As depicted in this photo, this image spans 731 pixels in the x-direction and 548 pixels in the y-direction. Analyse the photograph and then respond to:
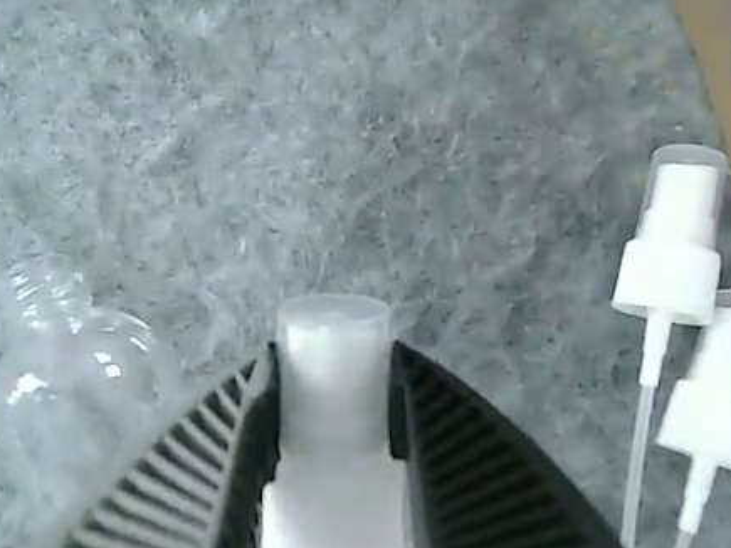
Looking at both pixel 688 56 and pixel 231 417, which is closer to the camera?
pixel 231 417

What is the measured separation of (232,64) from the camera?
0.24 metres

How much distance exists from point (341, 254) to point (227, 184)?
0.137 feet

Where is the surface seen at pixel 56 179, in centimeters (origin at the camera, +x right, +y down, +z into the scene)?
(-9.7, -3.0, 24.0)

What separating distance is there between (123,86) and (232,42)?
3.7 cm

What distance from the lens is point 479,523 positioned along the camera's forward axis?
9.3 centimetres

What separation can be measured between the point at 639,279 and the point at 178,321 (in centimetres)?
13.3

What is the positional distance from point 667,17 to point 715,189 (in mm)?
62

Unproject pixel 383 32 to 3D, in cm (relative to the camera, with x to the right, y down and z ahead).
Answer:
(0.6, -7.5, 23.8)

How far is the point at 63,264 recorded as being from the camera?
23.6 centimetres

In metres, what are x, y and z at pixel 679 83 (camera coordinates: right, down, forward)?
(0.094, -0.057, 0.228)

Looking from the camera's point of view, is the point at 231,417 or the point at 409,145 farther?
the point at 409,145

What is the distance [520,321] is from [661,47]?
3.66 inches

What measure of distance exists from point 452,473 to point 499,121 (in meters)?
0.15

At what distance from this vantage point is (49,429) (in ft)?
0.76

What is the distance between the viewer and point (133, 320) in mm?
232

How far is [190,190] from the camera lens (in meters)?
0.24

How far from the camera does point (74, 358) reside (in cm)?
23.4

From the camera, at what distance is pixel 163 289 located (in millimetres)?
232

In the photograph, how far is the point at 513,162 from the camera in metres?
0.23
